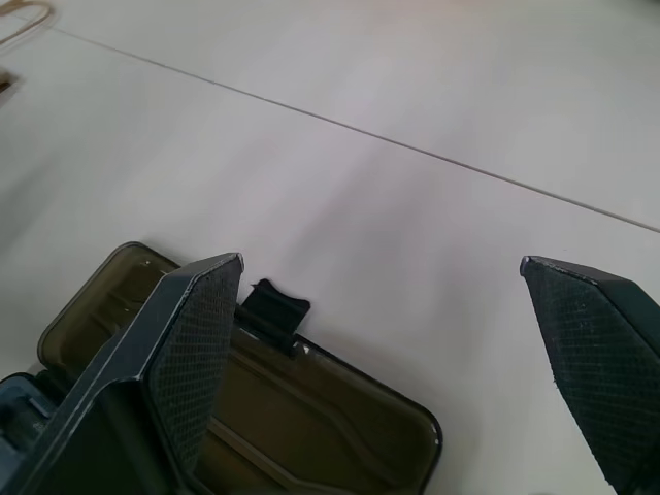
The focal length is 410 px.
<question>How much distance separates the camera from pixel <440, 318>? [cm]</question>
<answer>Depth: 19.8 centimetres.</answer>
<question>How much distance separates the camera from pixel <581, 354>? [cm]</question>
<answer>Depth: 7.8 centimetres.</answer>
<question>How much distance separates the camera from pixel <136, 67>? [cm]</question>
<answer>Depth: 35.9 centimetres.</answer>
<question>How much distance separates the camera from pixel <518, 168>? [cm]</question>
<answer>Depth: 23.7 centimetres.</answer>
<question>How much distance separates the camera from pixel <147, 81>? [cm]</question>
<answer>Depth: 34.4 centimetres.</answer>
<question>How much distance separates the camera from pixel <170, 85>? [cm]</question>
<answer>Depth: 33.6 centimetres.</answer>
